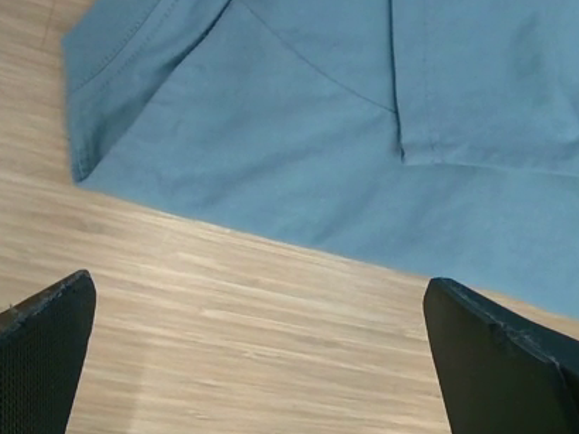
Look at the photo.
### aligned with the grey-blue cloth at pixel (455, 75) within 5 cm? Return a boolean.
false

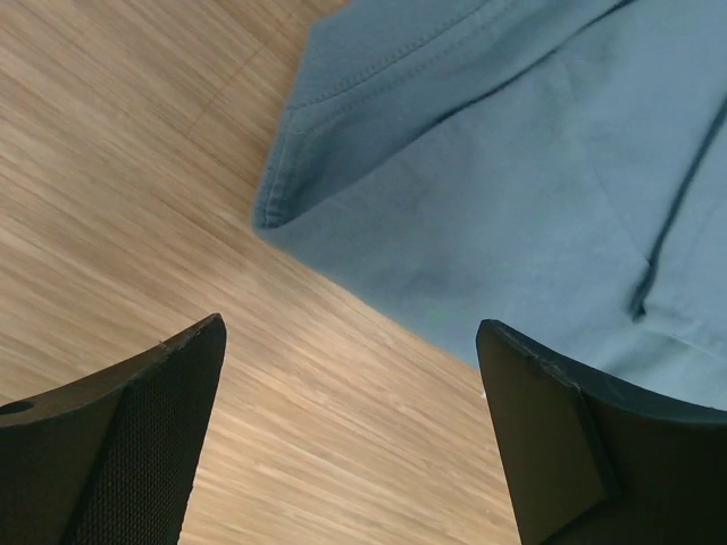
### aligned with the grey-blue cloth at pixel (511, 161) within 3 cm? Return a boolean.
false

